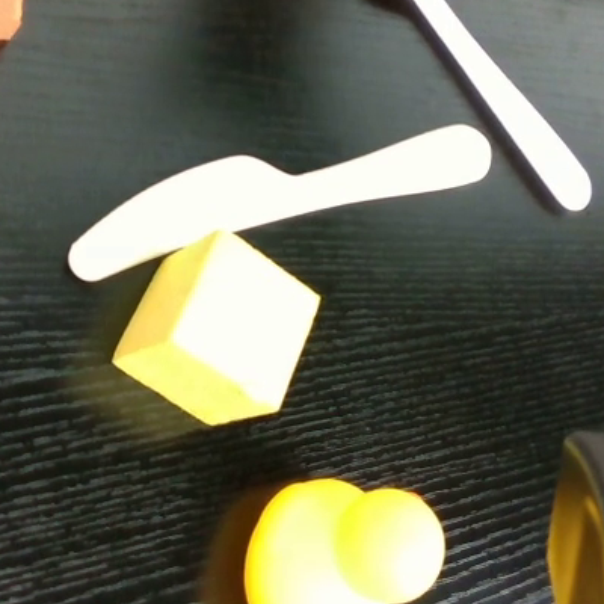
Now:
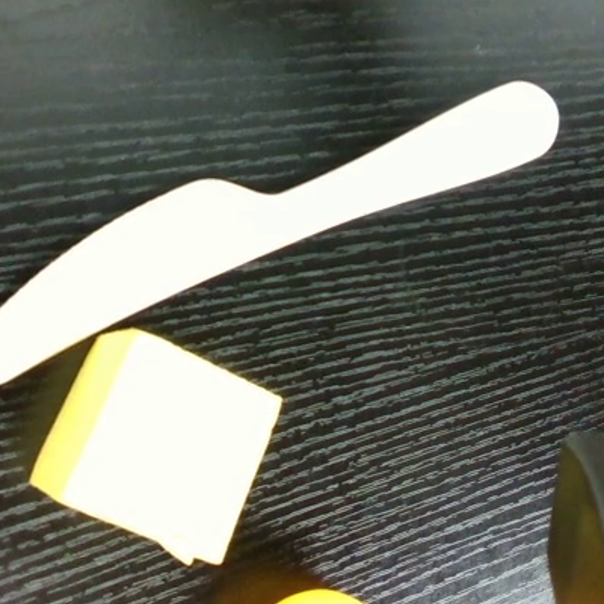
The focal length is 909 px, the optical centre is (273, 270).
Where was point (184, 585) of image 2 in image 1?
[223, 468]
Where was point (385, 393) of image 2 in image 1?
[371, 342]
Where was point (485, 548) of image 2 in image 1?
[445, 477]
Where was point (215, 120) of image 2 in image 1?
[248, 116]
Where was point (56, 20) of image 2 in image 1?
[136, 26]
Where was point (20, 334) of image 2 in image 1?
[111, 245]
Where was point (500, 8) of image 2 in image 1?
[446, 74]
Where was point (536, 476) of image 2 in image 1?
[481, 426]
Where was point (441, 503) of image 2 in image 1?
[412, 435]
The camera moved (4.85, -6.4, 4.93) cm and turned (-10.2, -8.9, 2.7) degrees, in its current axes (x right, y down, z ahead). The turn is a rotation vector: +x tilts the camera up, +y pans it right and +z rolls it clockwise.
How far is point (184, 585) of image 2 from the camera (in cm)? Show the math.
Same point in image 1: (223, 468)
Lens distortion: small
Without the rotation = (223, 468) rotated by (10.2, 8.9, -2.7) degrees = (370, 302)
Parallax in y = 302 - 585 = -283 px
Pixels from centre = 302 - 270 = 32 px
Depth = (focal length * move down - pixels from centre * move ahead) / parallax = (909 * (-6.4) - 32 * 4.93) / (-283) = (-5817.6 - 157.76) / (-283) = -5975.36 / (-283) = 21.1 cm
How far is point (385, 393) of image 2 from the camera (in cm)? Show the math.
Same point in image 1: (371, 342)
Lens distortion: small
Without the rotation = (371, 342) rotated by (10.2, 8.9, -2.7) degrees = (518, 171)
Parallax in y = 171 - 393 = -222 px
Pixels from centre = 171 - 270 = -99 px
Depth = (focal length * move down - pixels from centre * move ahead) / parallax = (909 * (-6.4) - (-99) * 4.93) / (-222) = (-5817.6 - (-488.07)) / (-222) = -5329.53 / (-222) = 24.0 cm
